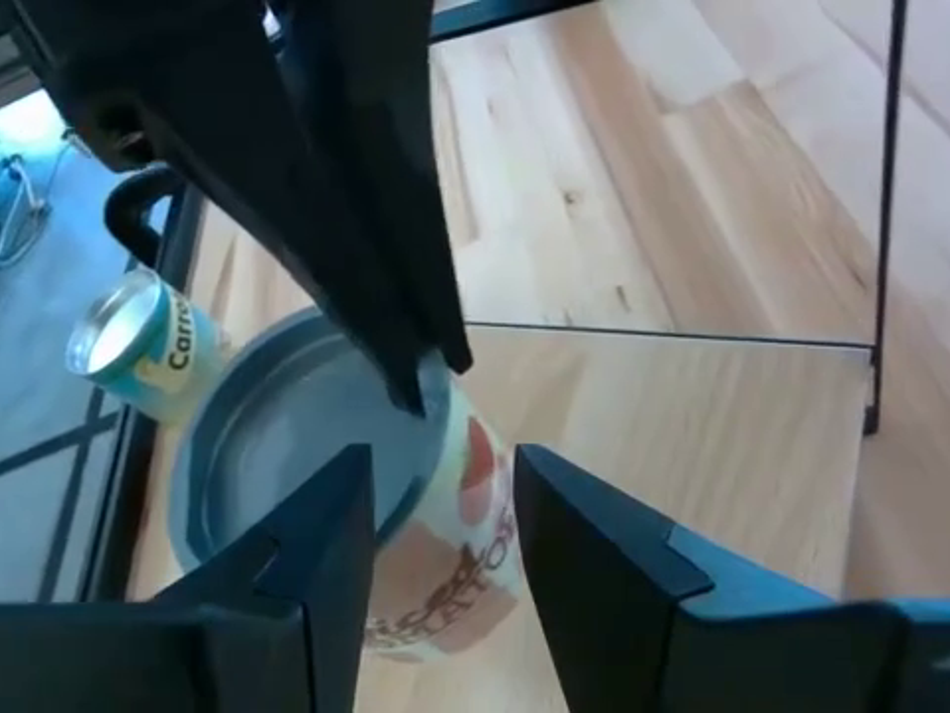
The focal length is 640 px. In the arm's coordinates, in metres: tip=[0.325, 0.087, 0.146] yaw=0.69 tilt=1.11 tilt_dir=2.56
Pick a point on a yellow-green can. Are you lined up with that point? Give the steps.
Yellow-green can: pixel (139, 347)
Going straight down, the gripper lands at: (452, 485)
Gap right in the image: about -0.191 m
Gap up in the image: about 0.155 m
Image right, in the arm's axes = (cos(yaw), sin(yaw)) = (cos(0.69), sin(0.69)) = (0.771, 0.637)
Image up, in the arm's axes = (-sin(yaw), cos(yaw)) = (-0.637, 0.771)
Move = gap right * image right + gap up * image up = -0.191 * (0.771, 0.637) + 0.155 * (-0.637, 0.771) = (-0.246, -0.002) m
Goal = tip + move = (0.325, 0.087) + (-0.246, -0.002) = (0.079, 0.085) m
Distance to move = sqrt((-0.246)^2 + (-0.002)^2) = 0.246 m
Lined up (within 0.02 m)? 0.246 >= 0.02, so no
